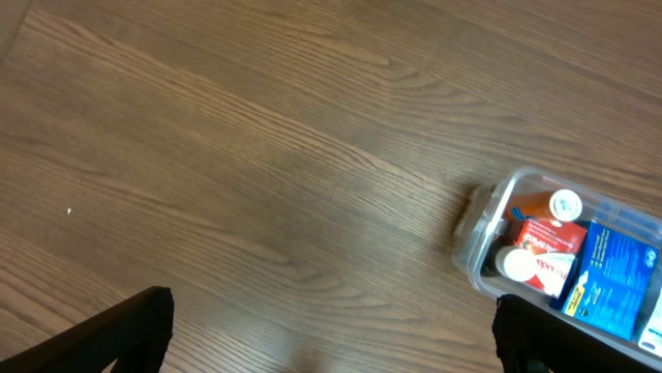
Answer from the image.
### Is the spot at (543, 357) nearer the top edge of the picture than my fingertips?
No.

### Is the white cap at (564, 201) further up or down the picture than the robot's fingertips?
In the picture, the white cap at (564, 201) appears further up.

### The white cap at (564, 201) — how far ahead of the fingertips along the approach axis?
18.0 cm more.

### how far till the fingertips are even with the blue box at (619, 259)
The blue box at (619, 259): 23.9 cm.

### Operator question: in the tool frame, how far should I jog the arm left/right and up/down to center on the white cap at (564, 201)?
The gripper should go 19.8 cm to the right and 6.4 cm down.

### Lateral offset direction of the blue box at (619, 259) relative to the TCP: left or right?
Right, I think.

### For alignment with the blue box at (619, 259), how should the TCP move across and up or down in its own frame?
Aligning the claw with the blue box at (619, 259) in the gripper frame takes 33.0 cm to the right and 17.1 cm down.

